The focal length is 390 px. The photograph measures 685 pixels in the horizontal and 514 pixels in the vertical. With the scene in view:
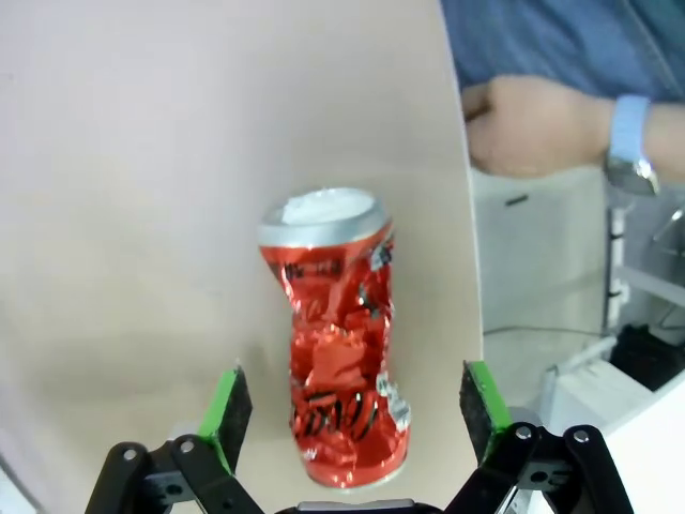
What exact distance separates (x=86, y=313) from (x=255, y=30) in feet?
0.486

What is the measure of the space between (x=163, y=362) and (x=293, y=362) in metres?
0.071

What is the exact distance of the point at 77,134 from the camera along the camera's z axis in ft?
0.446

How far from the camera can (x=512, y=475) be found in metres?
0.075

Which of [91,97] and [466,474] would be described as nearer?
[91,97]

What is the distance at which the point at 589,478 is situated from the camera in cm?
6.9

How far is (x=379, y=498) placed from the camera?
0.219 metres

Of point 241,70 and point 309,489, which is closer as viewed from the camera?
point 241,70

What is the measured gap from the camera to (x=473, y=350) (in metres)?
0.200

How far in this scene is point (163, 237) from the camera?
155mm

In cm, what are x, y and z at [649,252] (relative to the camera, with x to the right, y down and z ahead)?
(132.4, -5.6, 132.5)

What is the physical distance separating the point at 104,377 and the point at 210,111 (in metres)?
0.136

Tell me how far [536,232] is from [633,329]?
2.520 ft

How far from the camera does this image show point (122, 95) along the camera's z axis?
0.449 feet

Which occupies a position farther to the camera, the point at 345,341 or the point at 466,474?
the point at 466,474

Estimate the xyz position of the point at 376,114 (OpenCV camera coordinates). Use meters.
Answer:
(0.014, -0.066, 0.161)

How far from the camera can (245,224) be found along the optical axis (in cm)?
16.1

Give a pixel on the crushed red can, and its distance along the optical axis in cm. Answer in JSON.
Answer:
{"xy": [338, 384], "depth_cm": 14.5}
